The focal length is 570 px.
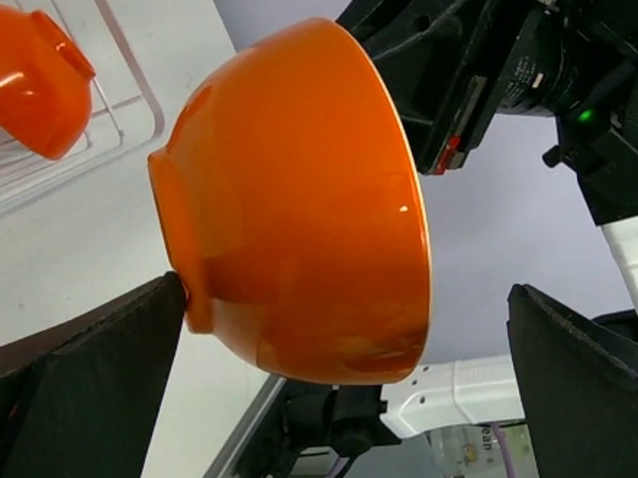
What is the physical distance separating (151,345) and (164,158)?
0.053m

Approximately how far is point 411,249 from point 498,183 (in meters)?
0.667

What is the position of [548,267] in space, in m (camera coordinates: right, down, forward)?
(0.328, 0.040, 0.785)

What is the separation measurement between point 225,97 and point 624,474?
11.8 centimetres

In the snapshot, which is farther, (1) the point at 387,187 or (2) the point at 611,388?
(1) the point at 387,187

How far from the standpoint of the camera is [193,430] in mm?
558

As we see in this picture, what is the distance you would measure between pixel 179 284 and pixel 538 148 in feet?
2.161

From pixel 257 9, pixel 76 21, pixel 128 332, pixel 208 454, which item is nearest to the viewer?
pixel 128 332

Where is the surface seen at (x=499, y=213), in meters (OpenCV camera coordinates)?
(0.252, -0.036, 0.775)

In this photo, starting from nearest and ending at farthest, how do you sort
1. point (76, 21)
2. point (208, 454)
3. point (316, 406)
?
point (76, 21) → point (208, 454) → point (316, 406)

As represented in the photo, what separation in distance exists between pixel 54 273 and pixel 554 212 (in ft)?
1.967

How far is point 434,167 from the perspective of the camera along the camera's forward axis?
25.1cm

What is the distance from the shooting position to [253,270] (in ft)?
0.449

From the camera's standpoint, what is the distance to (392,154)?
129 mm

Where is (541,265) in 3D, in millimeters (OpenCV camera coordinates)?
(319, 38, 789)

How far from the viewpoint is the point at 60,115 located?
14.88 inches

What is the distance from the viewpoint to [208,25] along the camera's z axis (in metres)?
0.706

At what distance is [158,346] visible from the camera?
0.137 meters

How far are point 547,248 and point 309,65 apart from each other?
2.340 feet

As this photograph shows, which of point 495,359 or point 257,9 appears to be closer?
point 495,359

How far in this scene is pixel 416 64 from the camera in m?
0.230

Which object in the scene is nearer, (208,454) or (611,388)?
(611,388)

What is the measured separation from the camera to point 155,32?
62.3 centimetres
